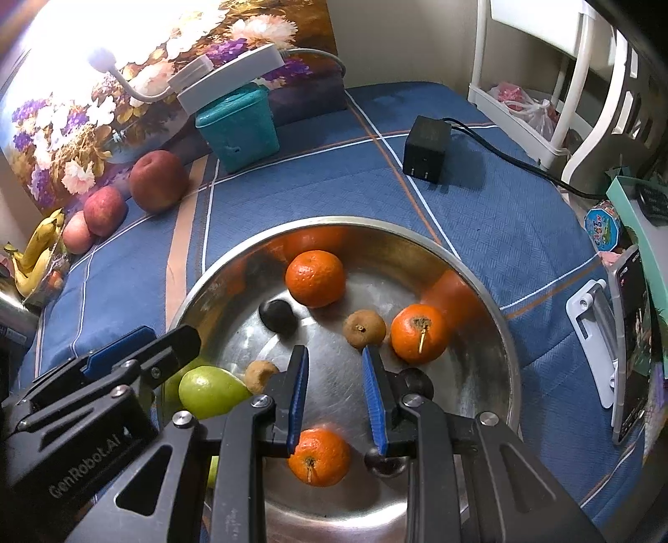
Of the dark round fruit near [278, 315] and the teal box near [238, 125], the one in front from the camera's view is the dark round fruit.
Relative to the camera, the black power adapter near [427, 155] sits at a depth of 19.3 centimetres.
Point [492, 204] is more remote from the camera than the steel bowl near [497, 334] by 7.3 centimetres.
Between point [249, 199] and point [186, 398], the one closer to the camera is point [186, 398].
Out of point [398, 326] and point [441, 81], closest to the camera is point [398, 326].
